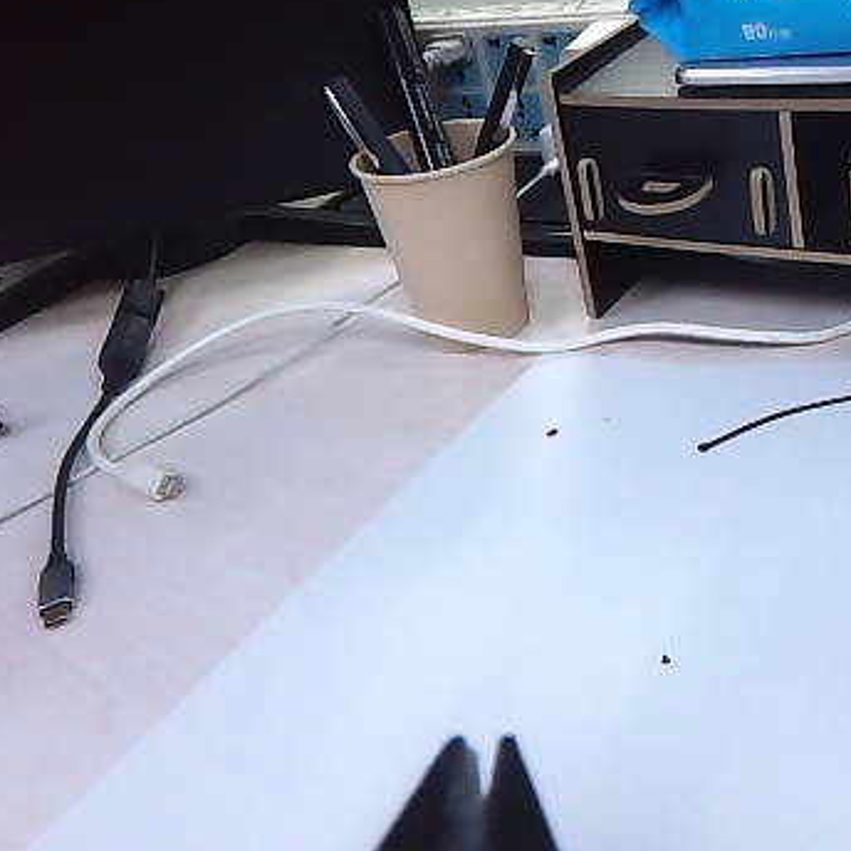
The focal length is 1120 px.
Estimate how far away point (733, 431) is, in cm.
43.2
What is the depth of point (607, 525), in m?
0.393
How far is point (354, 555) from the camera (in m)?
0.403
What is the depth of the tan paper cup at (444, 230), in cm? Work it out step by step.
Real size ≈ 6.1 cm
Opposite edges: (383, 236), (519, 224)
Size in the image = √((519 - 383)² + (236 - 224)²) = 137 px
Depth = focal length · real size / size in the image = 1120 · 6.1 / 137 = 49.9 cm
